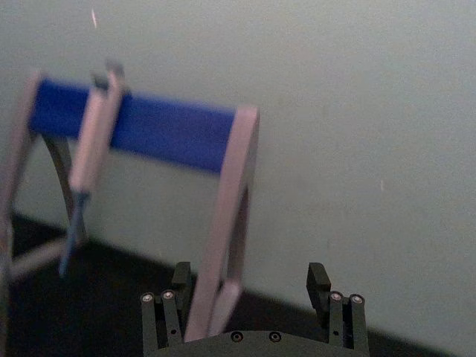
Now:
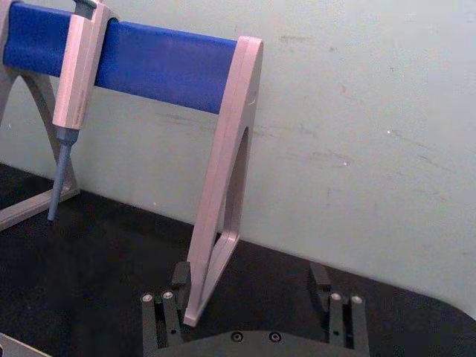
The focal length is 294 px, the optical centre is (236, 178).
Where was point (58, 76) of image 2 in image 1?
[75, 141]
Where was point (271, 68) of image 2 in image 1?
[268, 127]
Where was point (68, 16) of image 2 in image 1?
[86, 90]
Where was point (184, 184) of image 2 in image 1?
[189, 235]
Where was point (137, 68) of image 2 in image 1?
[148, 133]
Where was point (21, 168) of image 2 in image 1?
[34, 220]
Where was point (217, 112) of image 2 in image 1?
[219, 171]
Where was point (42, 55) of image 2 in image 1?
[65, 122]
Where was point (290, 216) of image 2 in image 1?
[292, 265]
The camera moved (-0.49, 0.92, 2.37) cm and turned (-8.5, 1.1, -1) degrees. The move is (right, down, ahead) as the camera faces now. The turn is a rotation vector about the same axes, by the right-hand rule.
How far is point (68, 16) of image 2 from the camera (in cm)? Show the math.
Same point in image 1: (86, 90)
Lens distortion: small
With the camera's turn undone = (86, 90) rotated by (8.5, -1.1, 1) degrees = (72, 36)
Disparity in y = 36 - 16 = 20 px
Pixels from centre = 36 - 178 = -142 px
Depth = (focal length * move down - pixels from centre * move ahead) / disparity = (294 * 0.92 - (-142) * 2.37) / 20 = (270.48 - (-336.54)) / 20 = 607.02 / 20 = 30.4 cm
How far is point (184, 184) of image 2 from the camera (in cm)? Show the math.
Same point in image 1: (189, 235)
Lens distortion: small
With the camera's turn undone = (189, 235) rotated by (8.5, -1.1, 1) degrees = (183, 190)
Disparity in y = 190 - 184 = 6 px, too small to triangulate
Depth by eye ~ 45.3 cm
